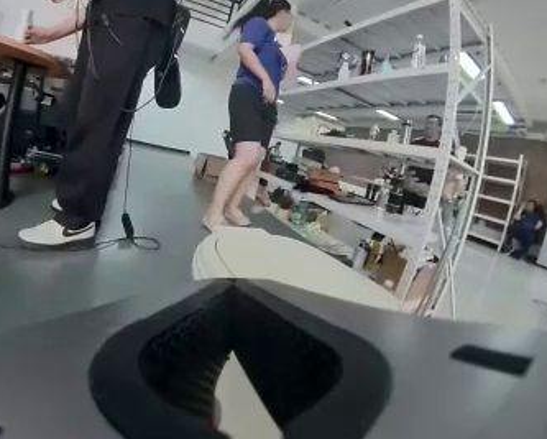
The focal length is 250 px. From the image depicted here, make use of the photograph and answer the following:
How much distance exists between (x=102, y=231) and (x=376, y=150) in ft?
5.024

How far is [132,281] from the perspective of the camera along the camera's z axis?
0.807 metres

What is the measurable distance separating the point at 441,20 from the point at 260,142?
1369 millimetres

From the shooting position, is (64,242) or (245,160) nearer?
(64,242)

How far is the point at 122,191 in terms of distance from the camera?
65.08 inches

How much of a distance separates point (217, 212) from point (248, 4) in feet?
10.878

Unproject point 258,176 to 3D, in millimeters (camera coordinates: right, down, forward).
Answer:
(-158, -469, 2739)

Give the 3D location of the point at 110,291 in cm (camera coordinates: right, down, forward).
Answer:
(-51.0, 26.1, 71.5)

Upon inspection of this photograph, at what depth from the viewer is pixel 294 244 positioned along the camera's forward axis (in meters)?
0.433

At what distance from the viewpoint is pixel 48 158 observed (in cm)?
121.7

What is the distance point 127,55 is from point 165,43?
0.188 meters

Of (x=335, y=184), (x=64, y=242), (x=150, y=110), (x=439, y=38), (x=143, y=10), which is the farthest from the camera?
(x=150, y=110)

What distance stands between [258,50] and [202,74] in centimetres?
456.6

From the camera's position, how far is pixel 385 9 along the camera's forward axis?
89.30 inches

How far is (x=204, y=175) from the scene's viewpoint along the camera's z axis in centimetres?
278.2

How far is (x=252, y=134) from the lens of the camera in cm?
145.8

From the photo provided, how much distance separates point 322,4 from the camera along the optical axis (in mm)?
2407

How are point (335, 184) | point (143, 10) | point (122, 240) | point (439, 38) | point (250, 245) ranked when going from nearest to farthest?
1. point (250, 245)
2. point (143, 10)
3. point (122, 240)
4. point (439, 38)
5. point (335, 184)

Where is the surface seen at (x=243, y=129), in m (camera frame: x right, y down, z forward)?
(-0.174, -0.551, 1.447)

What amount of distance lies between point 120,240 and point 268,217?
1266mm

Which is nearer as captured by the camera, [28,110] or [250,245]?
[250,245]

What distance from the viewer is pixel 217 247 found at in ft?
1.089

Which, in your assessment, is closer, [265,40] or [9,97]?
[9,97]
